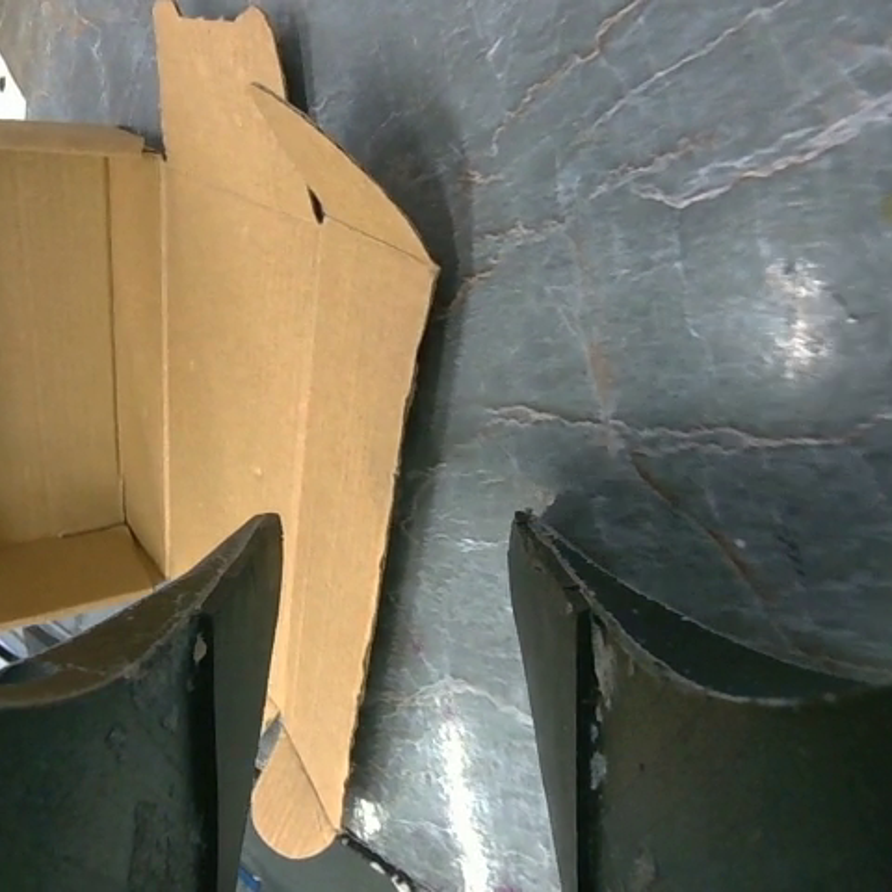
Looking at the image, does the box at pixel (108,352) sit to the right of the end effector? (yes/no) no
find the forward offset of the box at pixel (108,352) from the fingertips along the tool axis 12.9 cm
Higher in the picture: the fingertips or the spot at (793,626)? the fingertips
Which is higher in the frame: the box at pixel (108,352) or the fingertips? the box at pixel (108,352)
